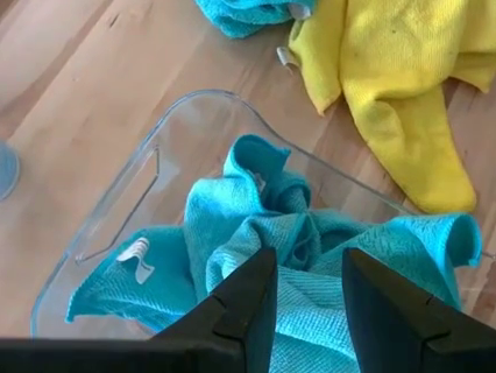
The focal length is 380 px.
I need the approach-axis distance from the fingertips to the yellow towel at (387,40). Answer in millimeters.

around 248 millimeters

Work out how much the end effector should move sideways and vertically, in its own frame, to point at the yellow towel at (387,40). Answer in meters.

right: 0.079 meters, up: 0.075 meters

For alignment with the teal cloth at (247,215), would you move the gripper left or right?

left

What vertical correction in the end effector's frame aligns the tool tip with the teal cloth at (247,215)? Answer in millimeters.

down: 32 millimeters

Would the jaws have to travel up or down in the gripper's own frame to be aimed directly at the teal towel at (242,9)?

up

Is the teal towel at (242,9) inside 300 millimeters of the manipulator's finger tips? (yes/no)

yes

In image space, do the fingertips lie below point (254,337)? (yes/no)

no

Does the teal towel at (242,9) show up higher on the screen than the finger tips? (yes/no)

yes

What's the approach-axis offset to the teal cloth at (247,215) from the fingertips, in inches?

around 4.7 inches

